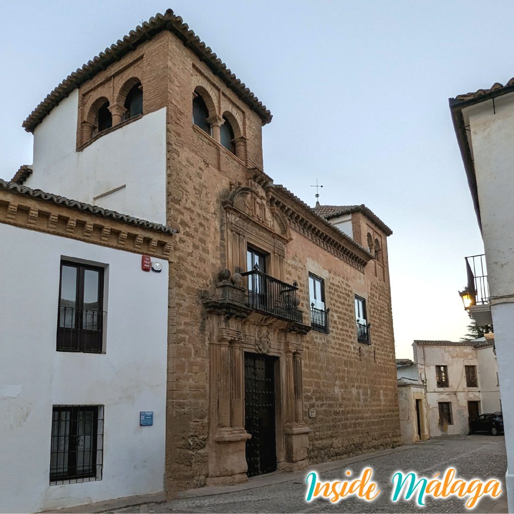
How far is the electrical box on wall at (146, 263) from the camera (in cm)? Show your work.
Endpoints: (146, 255), (146, 271)
Actual span ≈ 29.2 cm
Apparent span = 271 − 255 = 16 px
Focal length ≈ 550 px
Depth = focal length × actual span / apparent span = 550 × 29.2 / 16 = 1003.8 cm
